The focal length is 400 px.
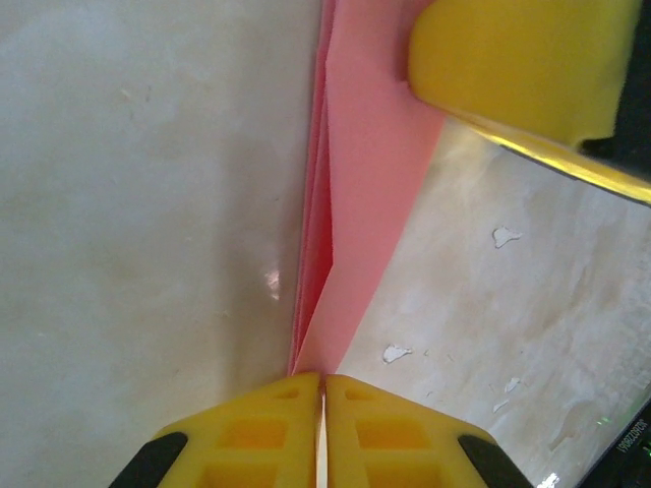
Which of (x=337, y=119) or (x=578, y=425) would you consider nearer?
(x=337, y=119)

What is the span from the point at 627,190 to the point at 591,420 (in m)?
0.24

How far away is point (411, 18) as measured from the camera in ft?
0.26

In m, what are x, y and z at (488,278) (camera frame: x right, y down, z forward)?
(0.055, 0.010, 0.129)

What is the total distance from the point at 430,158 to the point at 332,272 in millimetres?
37

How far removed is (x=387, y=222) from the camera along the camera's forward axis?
9.4cm

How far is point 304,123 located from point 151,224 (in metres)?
0.03

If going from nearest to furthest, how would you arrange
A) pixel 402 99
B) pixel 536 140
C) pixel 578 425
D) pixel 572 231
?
1. pixel 536 140
2. pixel 402 99
3. pixel 572 231
4. pixel 578 425

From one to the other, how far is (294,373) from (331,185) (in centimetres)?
4.3

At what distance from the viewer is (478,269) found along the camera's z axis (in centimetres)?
12.4

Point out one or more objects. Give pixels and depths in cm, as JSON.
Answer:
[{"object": "paper", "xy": [351, 193], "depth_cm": 8.5}]

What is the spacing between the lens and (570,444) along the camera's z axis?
23.7 cm

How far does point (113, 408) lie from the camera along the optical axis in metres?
0.07

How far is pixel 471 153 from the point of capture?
0.348 feet

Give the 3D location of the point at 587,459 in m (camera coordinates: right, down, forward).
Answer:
(0.183, 0.145, 0.270)

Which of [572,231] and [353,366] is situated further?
[572,231]

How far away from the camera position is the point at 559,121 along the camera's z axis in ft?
0.18

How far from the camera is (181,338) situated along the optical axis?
0.07m
